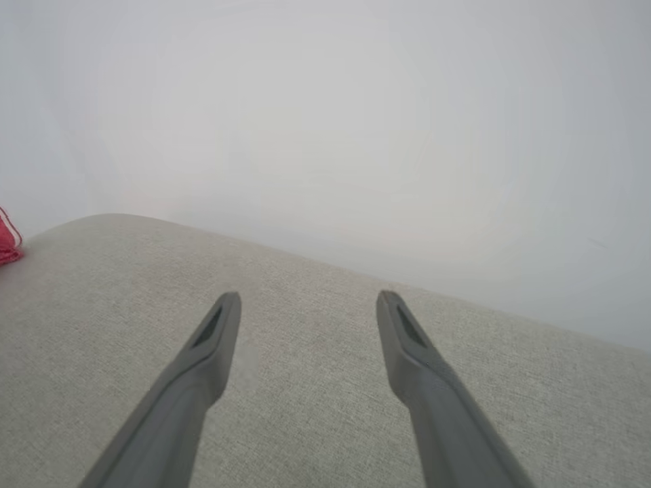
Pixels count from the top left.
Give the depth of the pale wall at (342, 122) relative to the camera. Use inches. 17.0 in or so.
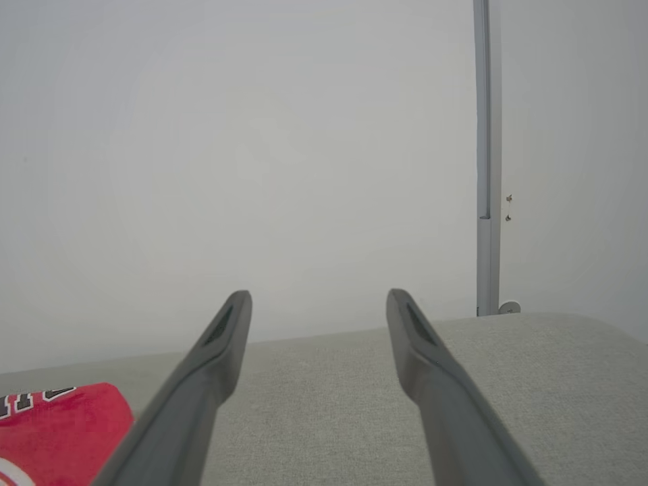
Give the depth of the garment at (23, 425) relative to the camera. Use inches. 10.4 in or so.
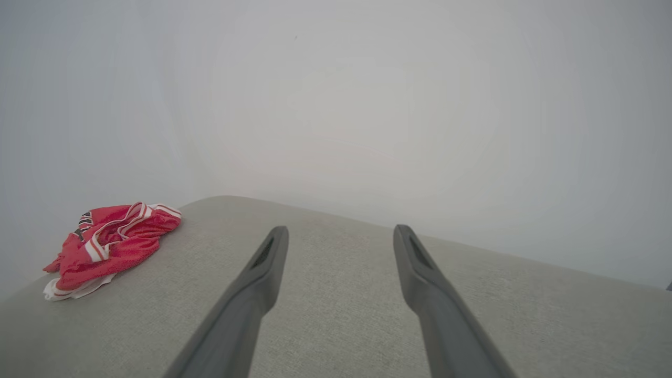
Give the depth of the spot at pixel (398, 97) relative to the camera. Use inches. 20.1 in or so.
